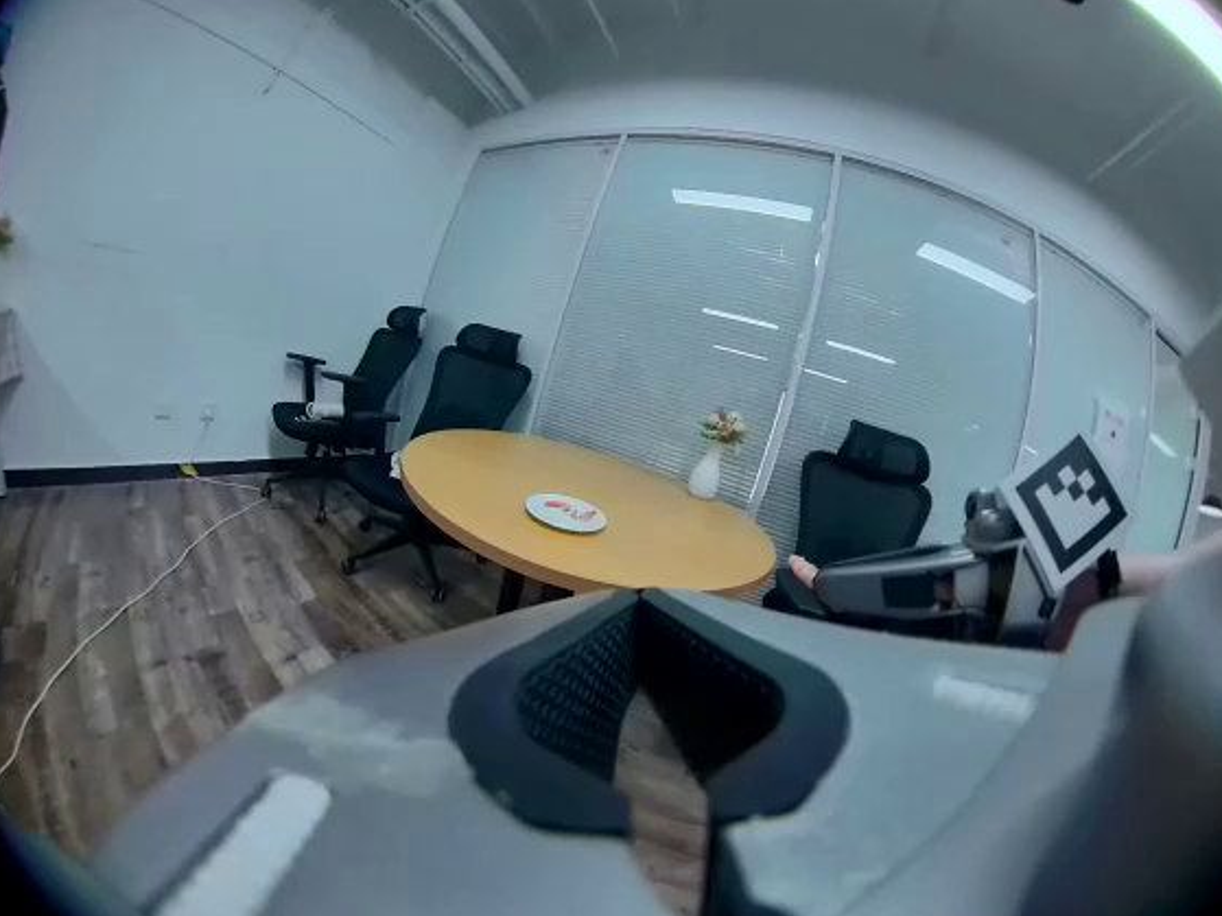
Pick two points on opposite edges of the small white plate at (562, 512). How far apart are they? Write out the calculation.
Physical span ≈ 15.0 cm
Edge pixels: (527, 499), (603, 525)
Span in the image = √((603 - 527)² + (525 - 499)²) = 80 px
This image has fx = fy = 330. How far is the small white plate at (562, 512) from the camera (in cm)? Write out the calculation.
Distance from the camera = focal length · physical span / span in the image = 330 · 15.0 / 80 = 61.9 cm
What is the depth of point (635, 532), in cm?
60.7
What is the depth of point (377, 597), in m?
0.973
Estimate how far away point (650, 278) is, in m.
1.366
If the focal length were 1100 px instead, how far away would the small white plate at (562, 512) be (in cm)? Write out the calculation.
Distance from the camera = focal length · physical span / span in the image = 1100 · 15.0 / 80 = 206.2 cm
